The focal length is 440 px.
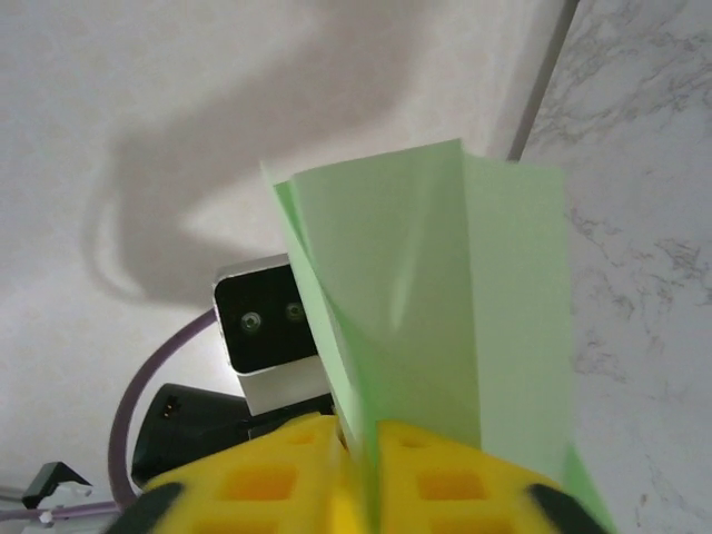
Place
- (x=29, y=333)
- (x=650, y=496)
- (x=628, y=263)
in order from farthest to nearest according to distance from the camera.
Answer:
(x=29, y=333) → (x=628, y=263) → (x=650, y=496)

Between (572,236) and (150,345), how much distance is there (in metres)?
0.548

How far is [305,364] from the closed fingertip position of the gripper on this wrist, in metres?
0.094

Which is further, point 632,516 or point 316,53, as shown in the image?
point 316,53

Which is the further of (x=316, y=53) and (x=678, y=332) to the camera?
(x=316, y=53)

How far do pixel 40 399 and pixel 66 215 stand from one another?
250 mm

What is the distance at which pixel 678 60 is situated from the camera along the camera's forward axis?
1.167 ft

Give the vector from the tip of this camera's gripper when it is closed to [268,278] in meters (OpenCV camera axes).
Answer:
(-0.035, -0.033, 0.081)

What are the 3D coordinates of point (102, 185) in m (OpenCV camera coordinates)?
(-0.324, -0.109, 0.556)

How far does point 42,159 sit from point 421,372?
60.4 cm

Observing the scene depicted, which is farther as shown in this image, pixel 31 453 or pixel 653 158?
pixel 31 453

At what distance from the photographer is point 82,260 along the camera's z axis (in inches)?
22.06

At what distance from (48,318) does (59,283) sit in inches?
1.91

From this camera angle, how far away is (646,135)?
36.6 cm

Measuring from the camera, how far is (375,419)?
0.094 metres

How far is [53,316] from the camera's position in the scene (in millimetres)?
558

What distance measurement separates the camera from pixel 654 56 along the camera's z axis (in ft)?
1.258

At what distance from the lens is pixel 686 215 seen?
12.12 inches

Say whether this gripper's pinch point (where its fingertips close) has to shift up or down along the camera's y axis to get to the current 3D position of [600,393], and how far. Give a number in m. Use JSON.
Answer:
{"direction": "down", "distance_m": 0.060}

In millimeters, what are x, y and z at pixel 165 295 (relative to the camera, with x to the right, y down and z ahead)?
(-264, 34, 605)

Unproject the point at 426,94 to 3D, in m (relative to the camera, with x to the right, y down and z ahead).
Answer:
(0.102, -0.254, 0.628)

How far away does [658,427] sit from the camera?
28.6cm

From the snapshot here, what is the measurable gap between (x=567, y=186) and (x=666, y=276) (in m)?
0.175

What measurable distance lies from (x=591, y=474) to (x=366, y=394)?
1.044ft

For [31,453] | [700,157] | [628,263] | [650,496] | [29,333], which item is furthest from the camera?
[31,453]

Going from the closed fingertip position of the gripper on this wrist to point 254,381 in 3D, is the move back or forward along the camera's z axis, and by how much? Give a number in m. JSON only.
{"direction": "forward", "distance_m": 0.087}

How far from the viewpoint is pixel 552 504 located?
5.9 cm
